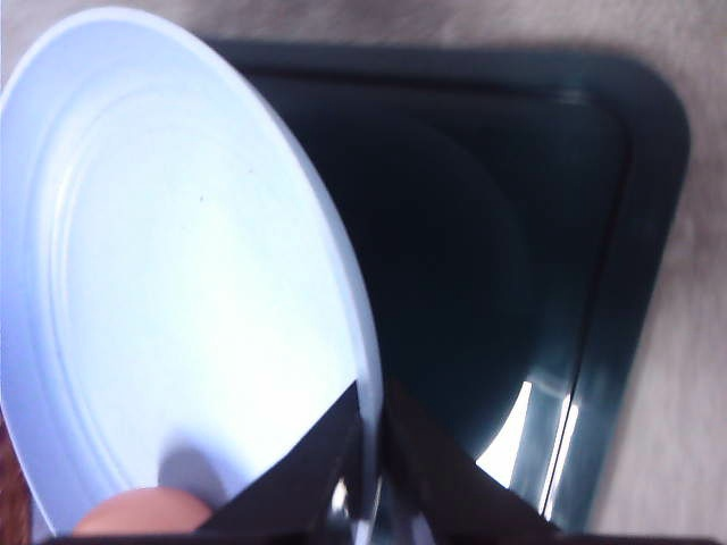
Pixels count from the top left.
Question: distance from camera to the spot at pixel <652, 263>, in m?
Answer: Its depth is about 0.130 m.

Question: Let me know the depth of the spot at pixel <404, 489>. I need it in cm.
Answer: Close to 8.4 cm.

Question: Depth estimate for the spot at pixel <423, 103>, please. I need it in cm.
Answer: It's 15.4 cm away.

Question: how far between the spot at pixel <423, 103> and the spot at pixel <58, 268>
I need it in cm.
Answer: Around 16.0 cm.

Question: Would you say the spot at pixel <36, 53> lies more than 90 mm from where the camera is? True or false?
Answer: true

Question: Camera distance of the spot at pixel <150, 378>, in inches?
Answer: It's roughly 7.5 in from the lens.

